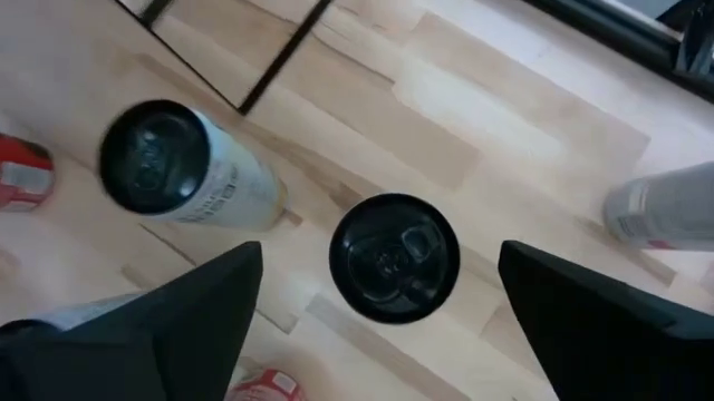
<question>Reading the photo right to left like a line of Arabic text, do you come to the black lid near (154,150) after or before the photo's centre?</question>
<answer>after</answer>
<question>If the black lid swapped spots with whatever lies at the centre of the frame, would the black lid head left or right?</question>
<answer>right</answer>
